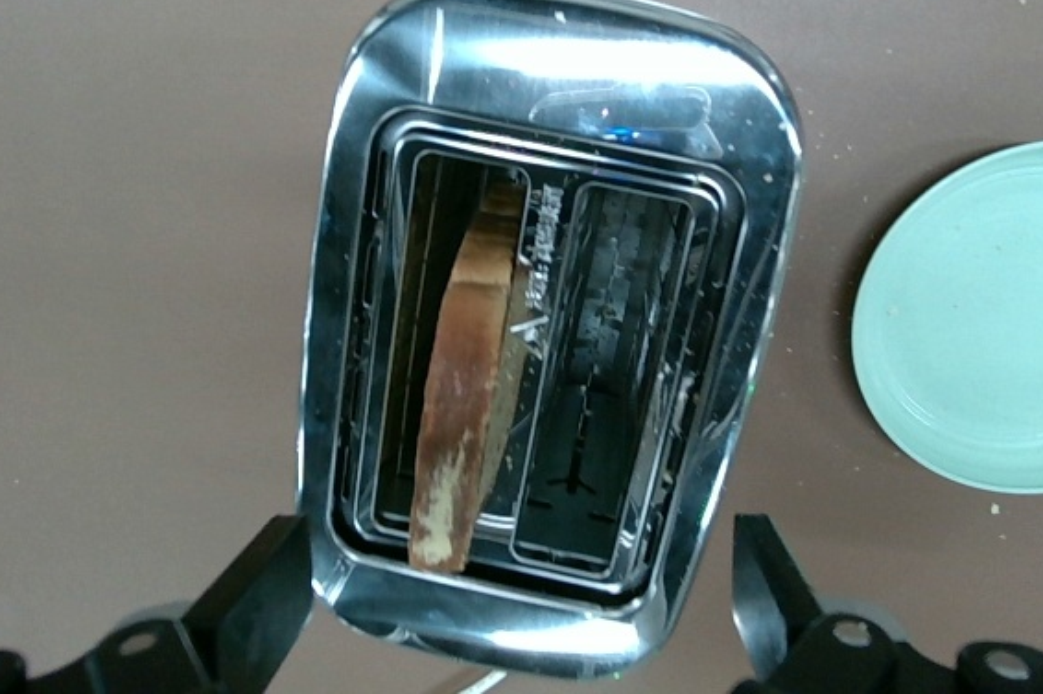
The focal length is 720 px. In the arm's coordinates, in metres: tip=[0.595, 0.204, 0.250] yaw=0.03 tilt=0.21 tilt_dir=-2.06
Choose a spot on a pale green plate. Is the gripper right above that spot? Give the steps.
Pale green plate: at (1003, 334)
Spot straight below the gripper: (574, 340)
Offset right in the image ≈ 0.227 m
Offset up in the image ≈ -0.049 m
Image right, in the arm's axes = (cos(yaw), sin(yaw)) = (cos(0.03), sin(0.03)) = (1.000, 0.030)
Image up, in the arm's axes = (-sin(yaw), cos(yaw)) = (-0.030, 1.000)
Move = offset right × image right + offset up × image up = 0.227 × (1.000, 0.030) + (-0.049) × (-0.030, 1.000) = (0.228, -0.042) m
Goal = tip + move = (0.595, 0.204) + (0.228, -0.042) = (0.823, 0.162) m
Length of the move = √(0.228² + (-0.042)²) = 0.232 m
Lined up (within 0.02 m)? 0.232 ≥ 0.02, so no
